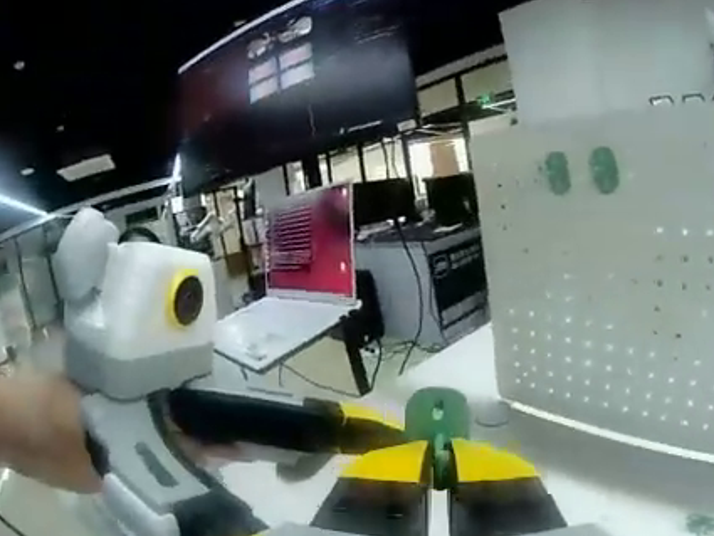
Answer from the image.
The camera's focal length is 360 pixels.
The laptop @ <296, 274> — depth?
0.823 m
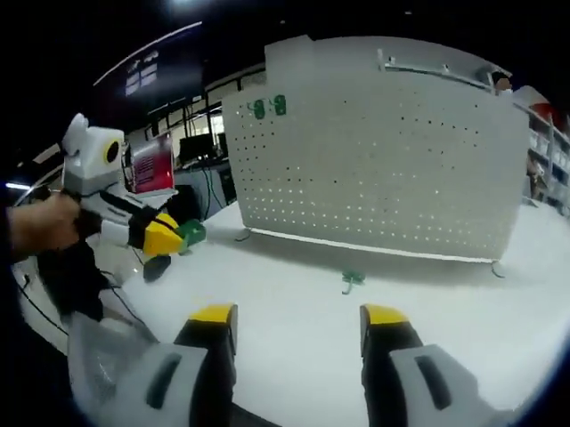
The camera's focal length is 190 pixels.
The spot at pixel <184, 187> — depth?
2.192 m
